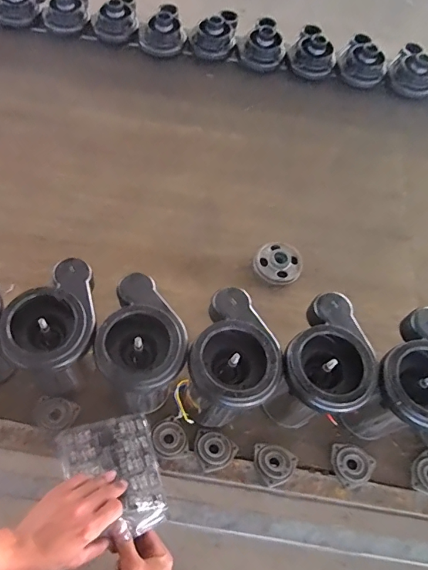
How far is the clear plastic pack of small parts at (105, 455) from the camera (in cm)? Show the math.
Opposite edges: (99, 421), (129, 538)
Real size ≈ 17.7 cm
Size in pixels = √((129 − 99)² + (538 − 421)²) = 121 px
Focal length ≈ 430 px
Depth = focal length × real size / size in pixels = 430 × 17.7 / 121 = 62.9 cm
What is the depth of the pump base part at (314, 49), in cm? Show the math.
Opposite edges: (311, 25), (311, 81)
Real size ≈ 14.2 cm
Size in pixels = 81 − 25 = 56 px
Depth = focal length × real size / size in pixels = 430 × 14.2 / 56 = 109.0 cm
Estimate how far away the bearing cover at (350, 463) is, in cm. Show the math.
Opposite edges: (331, 464), (376, 464)
Real size ≈ 7.2 cm
Size in pixels = 376 − 331 = 45 px
Depth = focal length × real size / size in pixels = 430 × 7.2 / 45 = 68.8 cm
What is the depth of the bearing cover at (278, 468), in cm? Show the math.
Opposite edges: (273, 444), (273, 488)
Real size ≈ 6.8 cm
Size in pixels = 488 − 444 = 44 px
Depth = focal length × real size / size in pixels = 430 × 6.8 / 44 = 66.5 cm
